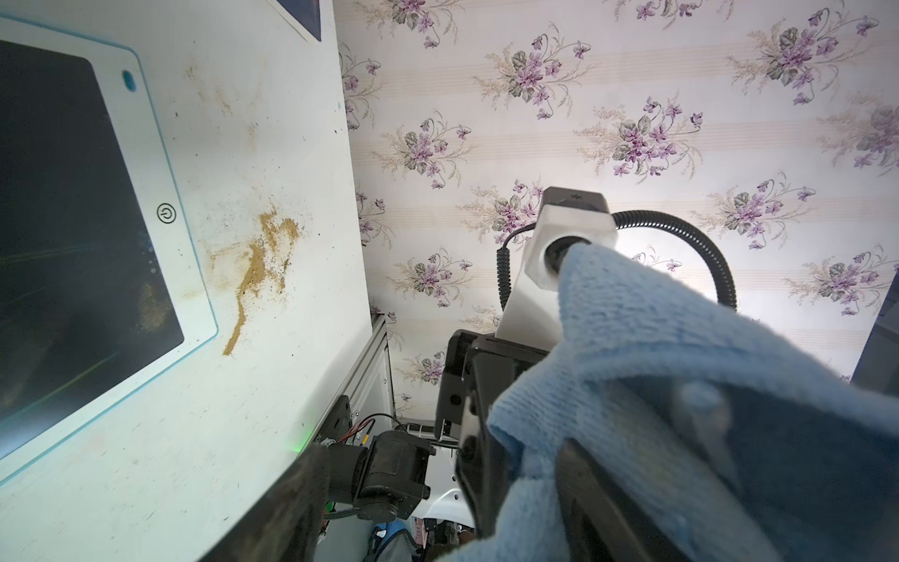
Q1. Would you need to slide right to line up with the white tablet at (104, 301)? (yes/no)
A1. No.

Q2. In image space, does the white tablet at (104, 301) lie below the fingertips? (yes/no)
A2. No.

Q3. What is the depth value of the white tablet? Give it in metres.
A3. 0.185

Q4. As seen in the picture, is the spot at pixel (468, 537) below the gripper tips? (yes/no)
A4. Yes.

